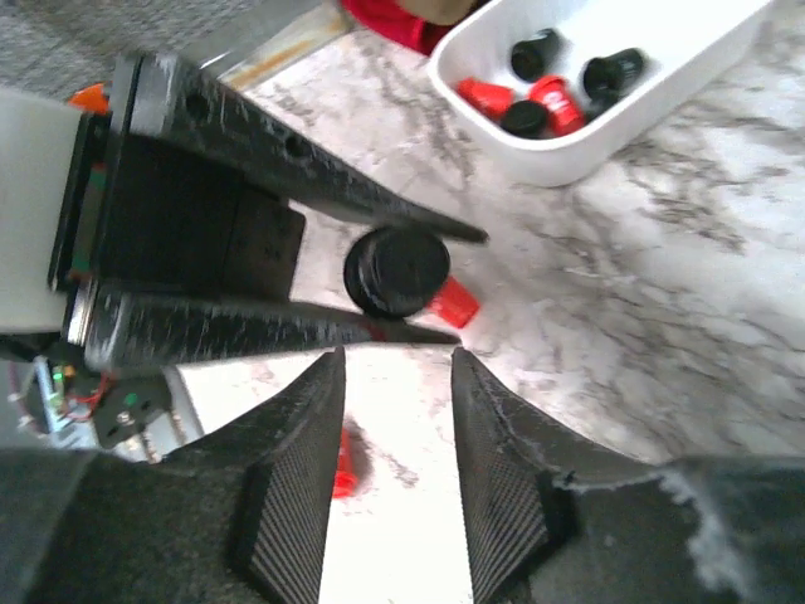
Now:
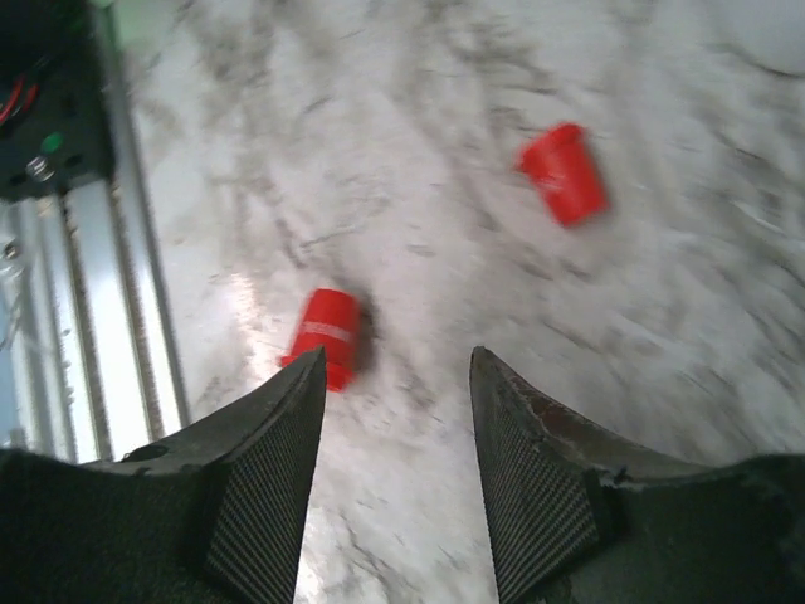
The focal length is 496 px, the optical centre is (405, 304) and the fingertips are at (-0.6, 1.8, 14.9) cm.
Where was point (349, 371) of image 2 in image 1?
[353, 476]
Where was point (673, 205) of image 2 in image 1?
[527, 286]
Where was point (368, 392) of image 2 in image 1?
[370, 488]
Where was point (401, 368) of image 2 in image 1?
[390, 463]
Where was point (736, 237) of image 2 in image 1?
[575, 290]
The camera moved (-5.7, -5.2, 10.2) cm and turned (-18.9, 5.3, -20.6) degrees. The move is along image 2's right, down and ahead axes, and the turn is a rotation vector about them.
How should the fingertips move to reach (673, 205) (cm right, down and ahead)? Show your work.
Same point in image 1: (527, 286)
Lens distortion: small
Without the rotation = (527, 286) rotated by (18.9, -5.3, 20.6) degrees = (514, 159)
Shift in x = 514 - 673 = -159 px
Pixels from centre = 514 - 405 = 109 px
Depth = (focal length * move right - pixels from centre * move ahead) / shift = (496 * (-5.7) - 109 * 10.2) / (-159) = (-2827.2 - 1111.8) / (-159) = -3939 / (-159) = 24.8 cm
Right of the camera: about 13.6 cm
Down from the camera: about -5.0 cm
From the fingertips = (right, down, depth) - fingertips = (13.6, -5.0, 24.8) - (-0.6, 1.8, 14.9) = (14.2, -6.8, 9.9) cm
Is that point where the fingertips would close? no
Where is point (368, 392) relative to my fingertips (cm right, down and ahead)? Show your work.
Same point in image 1: (370, 488)
Lens distortion: small
Without the rotation = (370, 488) rotated by (18.9, -5.3, 20.6) degrees = (296, 291)
Shift in y = 291 - 392 = -101 px
Pixels from centre = 291 - 304 = -13 px
Depth = (focal length * move down - pixels from centre * move ahead) / shift = (496 * (-5.2) - (-13) * 10.2) / (-101) = (-2579.2 - (-132.6)) / (-101) = -2446.6 / (-101) = 24.2 cm
Right of the camera = (x - centre x) * depth / focal length = (368 - 405) * 24.2 / 496 = -1.8 cm
Down from the camera = (y - centre y) * depth / focal length = (392 - 304) * 24.2 / 496 = 4.3 cm
From the fingertips = (right, down, depth) - fingertips = (-1.8, 4.3, 24.2) - (-0.6, 1.8, 14.9) = (-1.2, 2.5, 9.3) cm
Is that point where the fingertips would close? no
